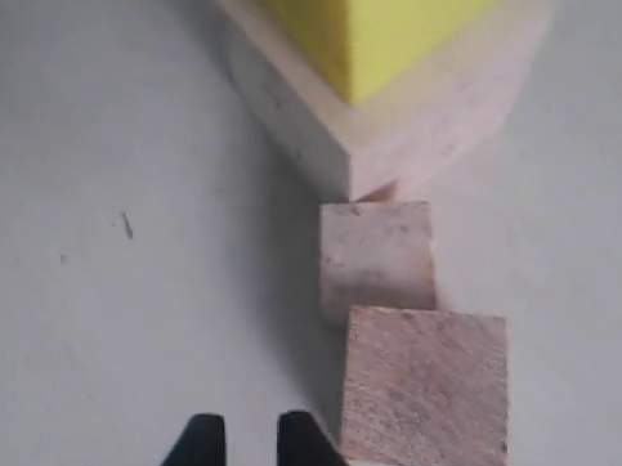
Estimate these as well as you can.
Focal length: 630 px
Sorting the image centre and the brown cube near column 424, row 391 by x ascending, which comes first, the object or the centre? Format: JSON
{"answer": "the centre"}
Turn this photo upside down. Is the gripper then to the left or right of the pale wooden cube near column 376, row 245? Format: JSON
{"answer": "right"}
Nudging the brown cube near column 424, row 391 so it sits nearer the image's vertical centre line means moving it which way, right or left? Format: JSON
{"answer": "left"}
